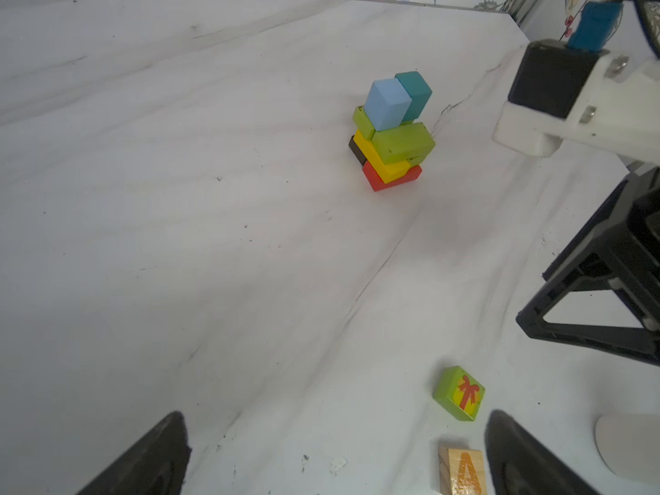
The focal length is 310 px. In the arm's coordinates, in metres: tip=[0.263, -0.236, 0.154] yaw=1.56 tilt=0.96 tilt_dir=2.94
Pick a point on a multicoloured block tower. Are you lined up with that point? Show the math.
Multicoloured block tower: pixel (391, 143)
Where the gripper would land if lowered vertically: (280, 427)
Offset right in the image ≈ 0.085 m
Offset up in the image ≈ 0.230 m
Image right, in the arm's axes = (cos(yaw), sin(yaw)) = (cos(1.56), sin(1.56)) = (0.011, 1.000)
Image up, in the arm's axes = (-sin(yaw), cos(yaw)) = (-1.000, 0.011)
Move = offset right * image right + offset up * image up = 0.085 * (0.011, 1.000) + 0.230 * (-1.000, 0.011) = (-0.229, 0.088) m
Target = tip + move = (0.263, -0.236) + (-0.229, 0.088) = (0.034, -0.148) m
Distance to move = sqrt((-0.229)^2 + 0.088^2) = 0.245 m
Lined up (within 0.02 m)? 0.245 >= 0.02, so no
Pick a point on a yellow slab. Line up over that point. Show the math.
Yellow slab: pixel (394, 170)
Where the gripper would land if lowered vertically: (280, 427)
Offset right in the image ≈ 0.095 m
Offset up in the image ≈ 0.216 m
Image right, in the arm's axes = (cos(yaw), sin(yaw)) = (cos(1.56), sin(1.56)) = (0.011, 1.000)
Image up, in the arm's axes = (-sin(yaw), cos(yaw)) = (-1.000, 0.011)
Move = offset right * image right + offset up * image up = 0.095 * (0.011, 1.000) + 0.216 * (-1.000, 0.011) = (-0.215, 0.097) m
Target = tip + move = (0.263, -0.236) + (-0.215, 0.097) = (0.048, -0.139) m
Distance to move = sqrt((-0.215)^2 + 0.097^2) = 0.236 m
Lined up before the move (within 0.02 m)? 0.236 >= 0.02, so no
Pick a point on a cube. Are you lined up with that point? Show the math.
Cube: pixel (388, 100)
Where the gripper would land if lowered vertically: (280, 427)
Offset right in the image ≈ 0.069 m
Offset up in the image ≈ 0.247 m
Image right, in the arm's axes = (cos(yaw), sin(yaw)) = (cos(1.56), sin(1.56)) = (0.011, 1.000)
Image up, in the arm's axes = (-sin(yaw), cos(yaw)) = (-1.000, 0.011)
Move = offset right * image right + offset up * image up = 0.069 * (0.011, 1.000) + 0.247 * (-1.000, 0.011) = (-0.246, 0.072) m
Target = tip + move = (0.263, -0.236) + (-0.246, 0.072) = (0.017, -0.164) m
Distance to move = sqrt((-0.246)^2 + 0.072^2) = 0.256 m
Lined up (within 0.02 m)? 0.256 >= 0.02, so no
